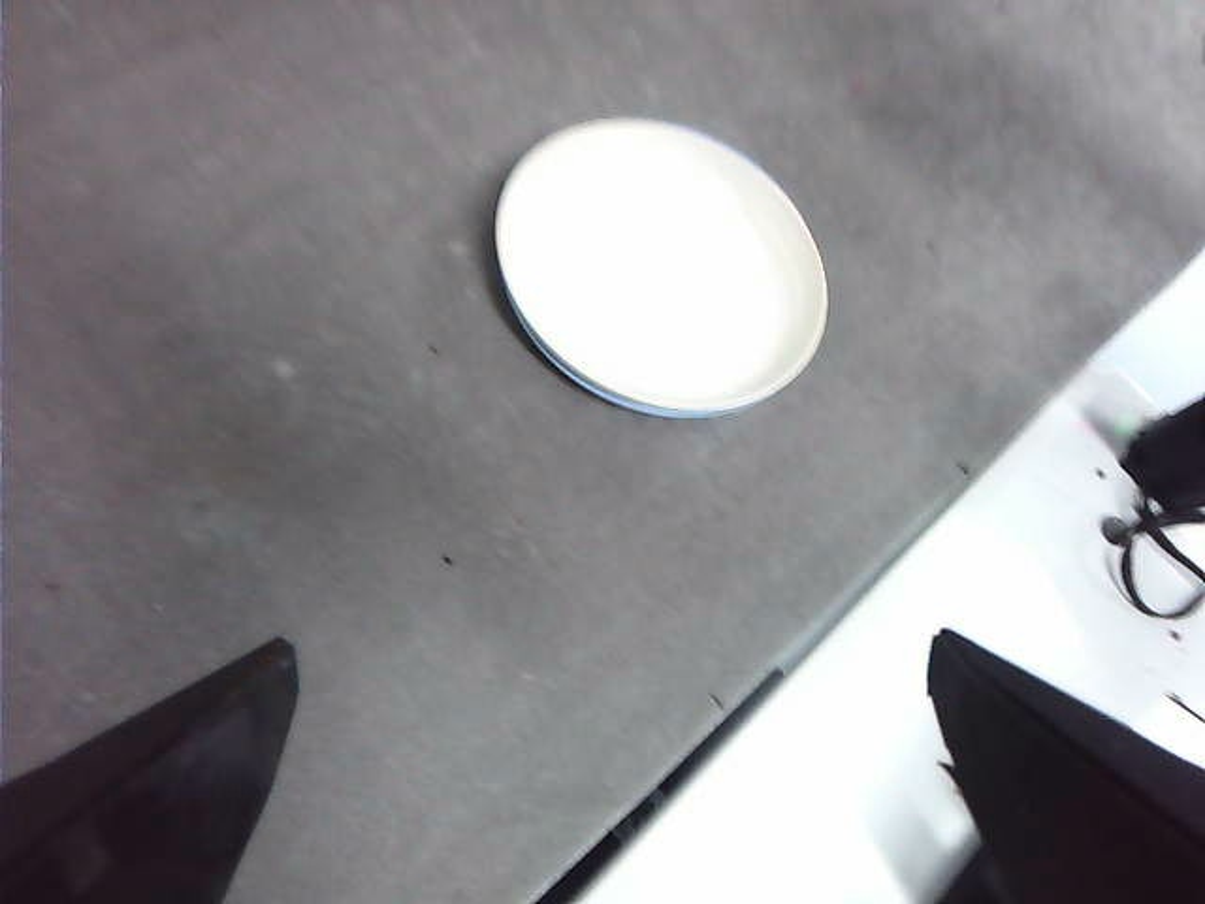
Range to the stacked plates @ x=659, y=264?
Around 20.8 inches.
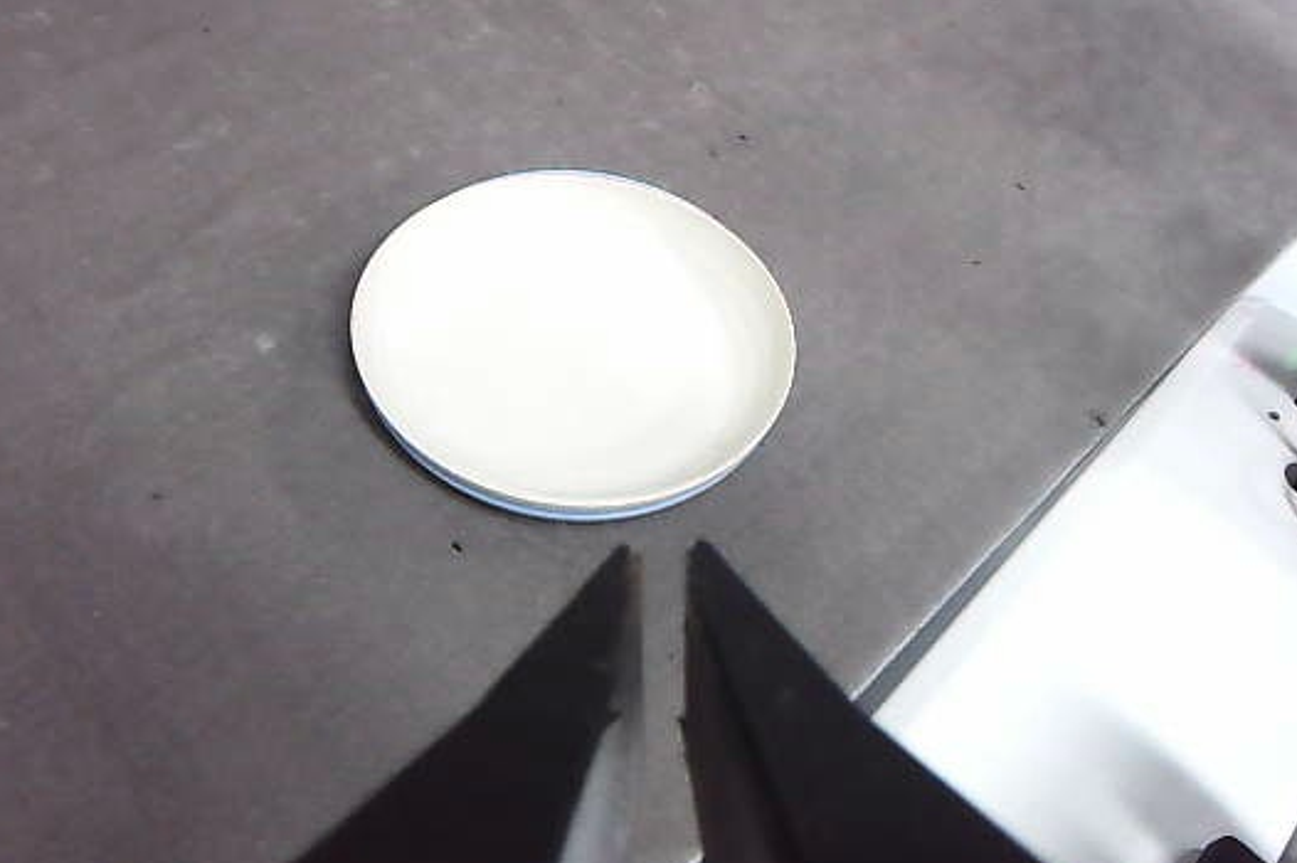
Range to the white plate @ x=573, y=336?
Around 21.1 inches.
